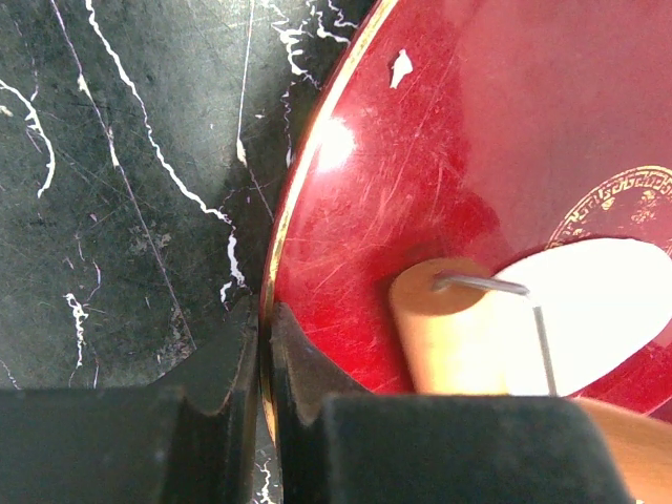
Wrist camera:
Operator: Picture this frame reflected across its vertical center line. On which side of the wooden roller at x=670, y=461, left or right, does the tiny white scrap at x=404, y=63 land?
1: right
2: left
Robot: 1
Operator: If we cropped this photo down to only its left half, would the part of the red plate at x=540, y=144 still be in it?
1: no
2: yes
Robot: 1
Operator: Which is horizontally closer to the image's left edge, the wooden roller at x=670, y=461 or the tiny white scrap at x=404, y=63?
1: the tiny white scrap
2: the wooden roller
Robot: 1
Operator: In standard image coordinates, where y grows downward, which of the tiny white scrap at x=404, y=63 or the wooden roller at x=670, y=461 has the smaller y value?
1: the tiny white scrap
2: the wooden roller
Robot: 1
